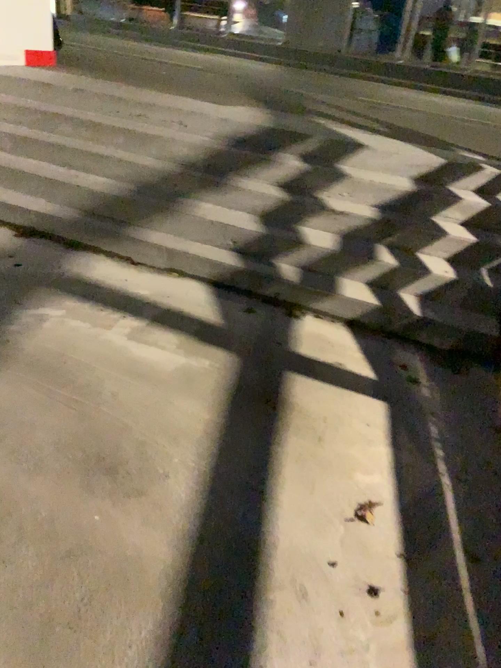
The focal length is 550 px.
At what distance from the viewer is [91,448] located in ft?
6.71

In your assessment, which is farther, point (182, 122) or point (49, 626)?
point (182, 122)

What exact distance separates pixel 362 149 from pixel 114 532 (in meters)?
3.27

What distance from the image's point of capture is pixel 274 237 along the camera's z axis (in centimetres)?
364

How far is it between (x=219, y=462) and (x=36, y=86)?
4135 mm

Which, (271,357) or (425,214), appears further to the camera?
(425,214)

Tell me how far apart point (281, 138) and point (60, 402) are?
2758 mm

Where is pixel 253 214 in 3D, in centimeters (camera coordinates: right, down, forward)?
(2, -77, 377)

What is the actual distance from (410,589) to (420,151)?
10.6 ft

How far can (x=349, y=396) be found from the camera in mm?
2613

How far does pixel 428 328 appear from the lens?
10.4 ft

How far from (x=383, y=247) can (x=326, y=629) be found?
2475mm

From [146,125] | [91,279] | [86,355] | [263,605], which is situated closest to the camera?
[263,605]

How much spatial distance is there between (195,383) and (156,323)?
1.93 ft

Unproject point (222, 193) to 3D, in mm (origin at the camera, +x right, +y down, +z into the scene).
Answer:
(-196, -944, 3900)

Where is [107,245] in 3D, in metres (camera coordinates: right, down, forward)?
(-0.96, -0.55, 3.72)

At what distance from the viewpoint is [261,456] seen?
85.2 inches

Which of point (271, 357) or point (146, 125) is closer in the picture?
point (271, 357)

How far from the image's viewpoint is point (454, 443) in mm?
2381

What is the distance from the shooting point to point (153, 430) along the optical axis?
2.20 meters

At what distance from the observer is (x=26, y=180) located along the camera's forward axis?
412 cm

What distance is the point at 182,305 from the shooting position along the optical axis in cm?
323

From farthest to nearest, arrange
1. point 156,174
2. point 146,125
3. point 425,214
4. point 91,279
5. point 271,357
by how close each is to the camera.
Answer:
point 146,125, point 156,174, point 425,214, point 91,279, point 271,357
